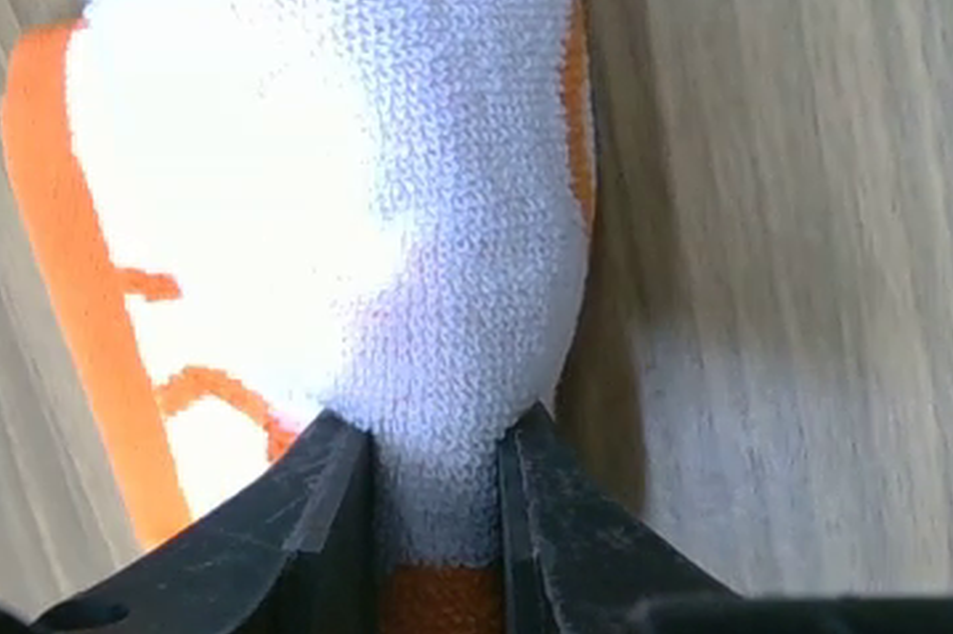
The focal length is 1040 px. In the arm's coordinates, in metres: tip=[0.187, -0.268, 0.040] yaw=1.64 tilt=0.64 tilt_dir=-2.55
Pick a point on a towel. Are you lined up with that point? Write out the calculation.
Towel: pixel (301, 144)
Going straight down, the gripper lands at: (507, 342)
Error right in the picture ≈ -0.007 m
Error up in the picture ≈ 0.043 m
Picture right, in the arm's axes = (cos(yaw), sin(yaw)) = (cos(1.64), sin(1.64)) = (-0.069, 0.998)
Picture up, in the arm's axes = (-sin(yaw), cos(yaw)) = (-0.998, -0.069)
Move = error right × picture right + error up × picture up = -0.007 × (-0.069, 0.998) + 0.043 × (-0.998, -0.069) = (-0.042, -0.010) m
Goal = tip + move = (0.187, -0.268) + (-0.042, -0.010) = (0.145, -0.278) m
Length of the move = √((-0.042)² + (-0.010)²) = 0.043 m
Lined up (within 0.02 m)? 0.043 ≥ 0.02, so no
